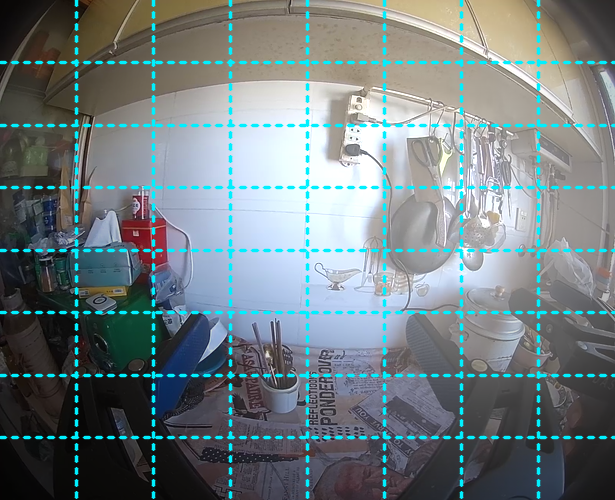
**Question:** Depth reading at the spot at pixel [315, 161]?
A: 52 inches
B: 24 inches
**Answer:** B

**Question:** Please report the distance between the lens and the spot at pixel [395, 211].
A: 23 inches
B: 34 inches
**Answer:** A

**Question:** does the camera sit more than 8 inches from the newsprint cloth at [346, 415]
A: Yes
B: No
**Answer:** A

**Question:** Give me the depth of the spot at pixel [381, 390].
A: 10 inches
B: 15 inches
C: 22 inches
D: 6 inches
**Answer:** C

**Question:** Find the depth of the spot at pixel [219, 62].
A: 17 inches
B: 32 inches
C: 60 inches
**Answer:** A

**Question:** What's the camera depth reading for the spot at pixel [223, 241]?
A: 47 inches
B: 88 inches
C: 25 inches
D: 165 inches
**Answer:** C

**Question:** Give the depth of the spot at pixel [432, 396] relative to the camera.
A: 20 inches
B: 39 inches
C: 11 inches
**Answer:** A

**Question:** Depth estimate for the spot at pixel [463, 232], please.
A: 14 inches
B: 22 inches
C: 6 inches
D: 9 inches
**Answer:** B

